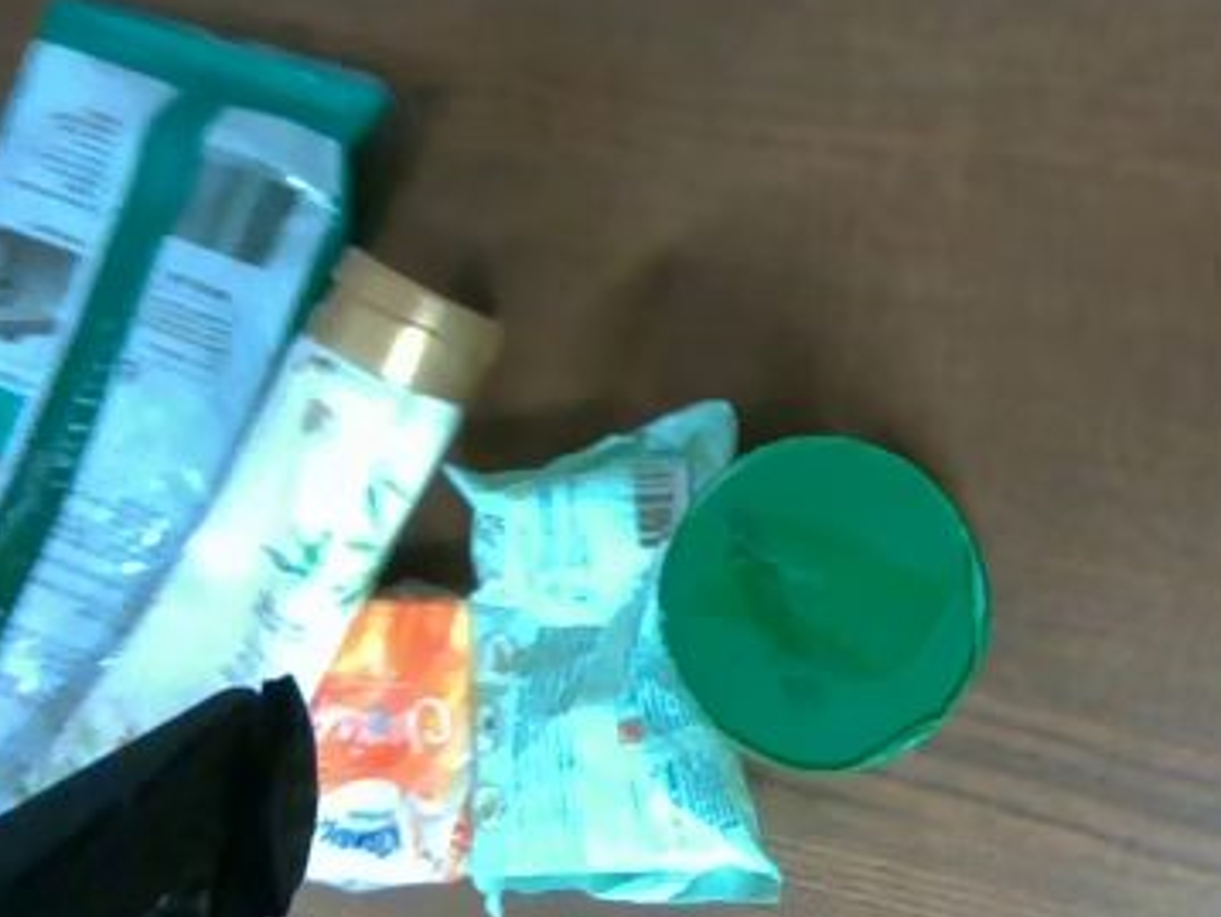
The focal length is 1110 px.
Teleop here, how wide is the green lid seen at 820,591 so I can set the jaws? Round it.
My estimate is 6 centimeters.
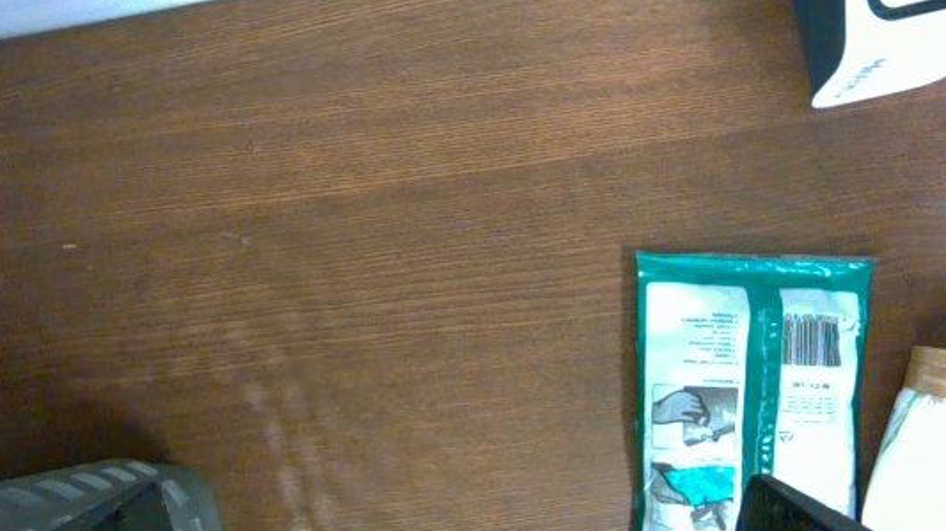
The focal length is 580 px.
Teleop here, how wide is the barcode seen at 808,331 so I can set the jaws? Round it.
My estimate is 3 centimeters.
